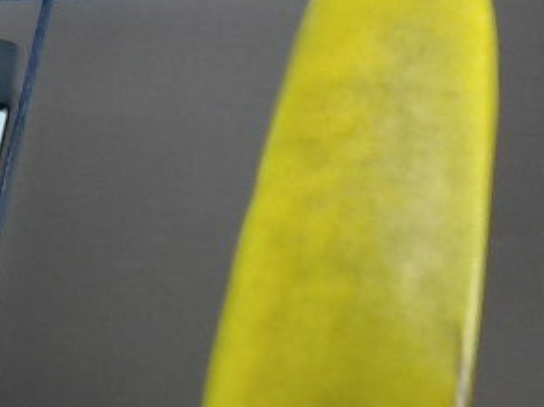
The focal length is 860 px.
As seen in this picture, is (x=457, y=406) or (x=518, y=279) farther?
(x=518, y=279)

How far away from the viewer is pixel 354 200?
115 millimetres

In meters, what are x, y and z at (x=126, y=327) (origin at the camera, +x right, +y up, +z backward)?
(-0.080, -0.068, -0.471)

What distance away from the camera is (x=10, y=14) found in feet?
1.905

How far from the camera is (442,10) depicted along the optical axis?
0.416 feet

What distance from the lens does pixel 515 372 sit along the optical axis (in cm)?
35.3

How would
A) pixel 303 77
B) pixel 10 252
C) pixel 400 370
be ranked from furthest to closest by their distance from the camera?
pixel 10 252, pixel 303 77, pixel 400 370

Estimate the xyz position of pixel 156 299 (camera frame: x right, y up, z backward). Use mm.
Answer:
(-62, -52, -463)

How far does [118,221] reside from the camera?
488mm

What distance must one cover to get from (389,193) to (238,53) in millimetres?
359

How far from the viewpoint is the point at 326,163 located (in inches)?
4.67

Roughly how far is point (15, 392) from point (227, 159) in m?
0.196

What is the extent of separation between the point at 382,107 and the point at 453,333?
3.2 centimetres

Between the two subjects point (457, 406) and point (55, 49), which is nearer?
point (457, 406)

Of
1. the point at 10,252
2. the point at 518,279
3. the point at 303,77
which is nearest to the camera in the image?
the point at 303,77

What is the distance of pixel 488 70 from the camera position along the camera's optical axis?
0.126 meters

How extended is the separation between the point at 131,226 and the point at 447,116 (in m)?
0.378

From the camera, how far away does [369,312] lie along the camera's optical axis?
0.359 feet

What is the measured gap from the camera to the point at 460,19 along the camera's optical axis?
127 millimetres

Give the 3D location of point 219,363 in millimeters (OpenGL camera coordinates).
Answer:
(-7, -22, -119)

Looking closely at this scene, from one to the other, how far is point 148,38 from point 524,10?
219 millimetres

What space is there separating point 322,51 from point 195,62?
357 millimetres

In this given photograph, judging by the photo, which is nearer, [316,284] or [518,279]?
[316,284]
